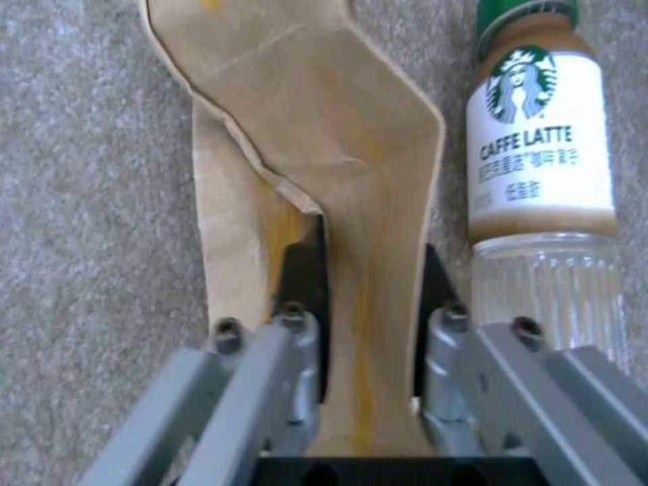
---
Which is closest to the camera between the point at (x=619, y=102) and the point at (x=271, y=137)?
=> Comparing the point at (x=619, y=102) and the point at (x=271, y=137), the smaller distance from the camera belongs to the point at (x=271, y=137).
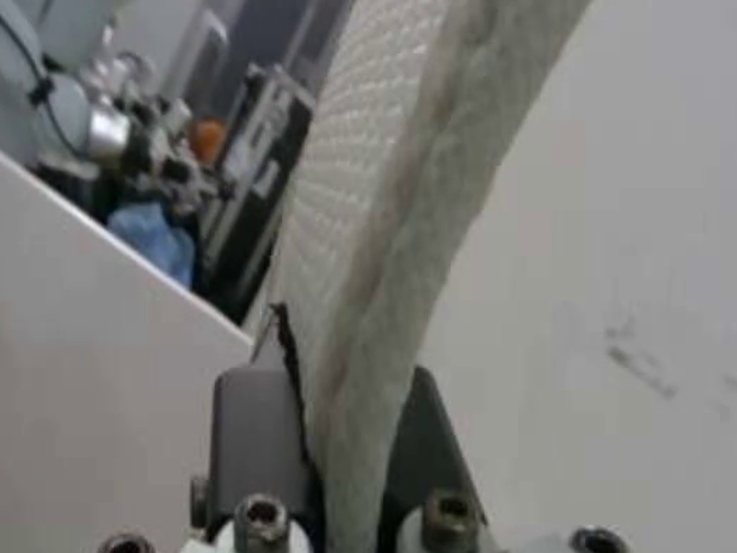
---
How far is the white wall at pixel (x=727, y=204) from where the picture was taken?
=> From the look of it, the white wall at pixel (x=727, y=204) is 0.947 m from the camera.
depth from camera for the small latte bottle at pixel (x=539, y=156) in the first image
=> The camera is separated from the small latte bottle at pixel (x=539, y=156) in the first image by 0.127 m.
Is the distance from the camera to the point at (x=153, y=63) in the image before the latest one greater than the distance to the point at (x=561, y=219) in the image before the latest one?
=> Yes.
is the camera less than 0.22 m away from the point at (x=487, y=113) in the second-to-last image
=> Yes.
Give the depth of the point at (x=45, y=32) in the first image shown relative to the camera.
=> The scene depth at the point at (x=45, y=32) in the first image shown is 0.140 m.
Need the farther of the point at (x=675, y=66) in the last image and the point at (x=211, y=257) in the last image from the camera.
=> Given the point at (x=675, y=66) in the last image and the point at (x=211, y=257) in the last image, the farther one from the lens is the point at (x=211, y=257) in the last image.
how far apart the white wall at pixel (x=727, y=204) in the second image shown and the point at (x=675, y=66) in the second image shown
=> The real-world distance between the white wall at pixel (x=727, y=204) in the second image shown and the point at (x=675, y=66) in the second image shown is approximately 0.244 m.
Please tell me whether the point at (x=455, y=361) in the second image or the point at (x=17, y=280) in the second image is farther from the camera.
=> Between the point at (x=455, y=361) in the second image and the point at (x=17, y=280) in the second image, the more distant from the lens is the point at (x=455, y=361) in the second image.
